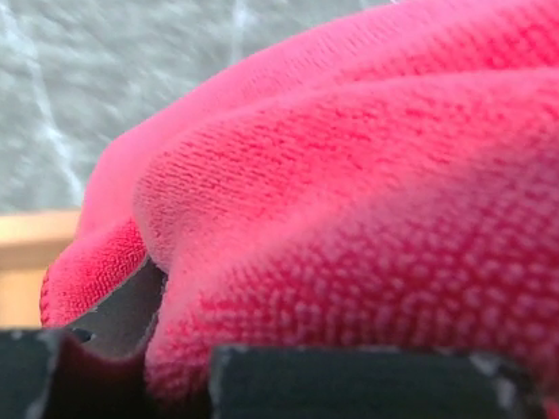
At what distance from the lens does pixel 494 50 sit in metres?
0.064

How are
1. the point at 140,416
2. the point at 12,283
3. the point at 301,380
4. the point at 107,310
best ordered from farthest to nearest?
the point at 12,283 > the point at 107,310 > the point at 140,416 > the point at 301,380

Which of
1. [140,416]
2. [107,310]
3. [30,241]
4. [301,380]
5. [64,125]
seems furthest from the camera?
[64,125]

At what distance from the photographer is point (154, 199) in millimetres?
88

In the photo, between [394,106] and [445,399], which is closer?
[445,399]

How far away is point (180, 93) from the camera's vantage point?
38.1 cm

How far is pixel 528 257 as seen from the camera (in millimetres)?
53

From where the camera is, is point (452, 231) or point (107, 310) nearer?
point (452, 231)

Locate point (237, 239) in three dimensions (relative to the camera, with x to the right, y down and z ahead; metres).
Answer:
(-0.006, 0.004, 0.072)

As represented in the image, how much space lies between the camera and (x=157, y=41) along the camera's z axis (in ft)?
1.286

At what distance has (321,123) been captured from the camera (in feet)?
0.231

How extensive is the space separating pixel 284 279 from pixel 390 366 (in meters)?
0.028

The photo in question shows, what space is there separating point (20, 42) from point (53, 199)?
124mm

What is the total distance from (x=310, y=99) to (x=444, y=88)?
1.8cm

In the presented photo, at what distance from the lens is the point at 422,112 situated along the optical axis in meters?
0.063

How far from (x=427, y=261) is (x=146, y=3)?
0.403 m

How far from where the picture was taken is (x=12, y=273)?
293 millimetres

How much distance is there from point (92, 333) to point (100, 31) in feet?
1.168

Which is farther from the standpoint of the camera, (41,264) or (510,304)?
(41,264)

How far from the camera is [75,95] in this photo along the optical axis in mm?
354

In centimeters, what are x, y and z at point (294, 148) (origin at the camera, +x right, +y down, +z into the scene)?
(0.2, -0.8, 7.2)

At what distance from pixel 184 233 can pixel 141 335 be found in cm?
1.7

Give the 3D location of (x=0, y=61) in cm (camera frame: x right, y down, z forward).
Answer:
(-19.4, -10.3, 34.6)
